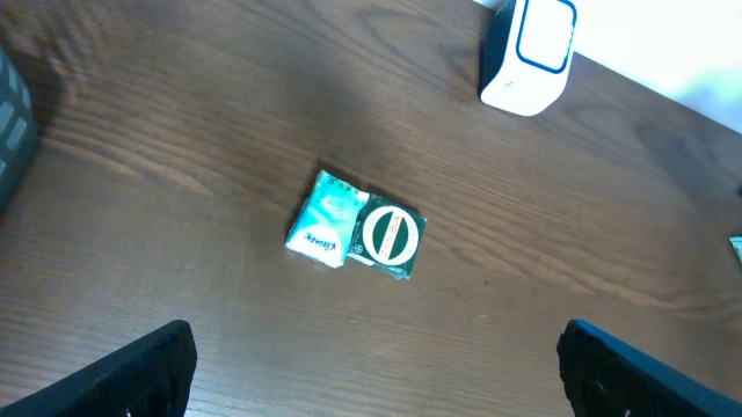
* **left or right the packet at pixel (320, 235):** Left.
* **the packet at pixel (320, 235) depth:** 32.7 centimetres.
